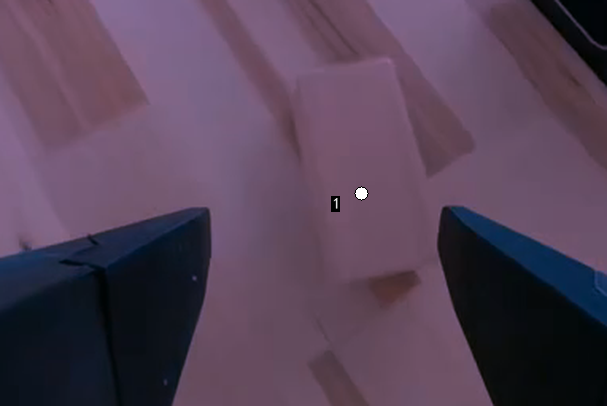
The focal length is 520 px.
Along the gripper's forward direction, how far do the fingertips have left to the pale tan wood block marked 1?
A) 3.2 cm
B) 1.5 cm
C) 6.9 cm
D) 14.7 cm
A) 3.2 cm

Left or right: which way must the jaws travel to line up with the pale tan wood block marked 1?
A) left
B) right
B) right

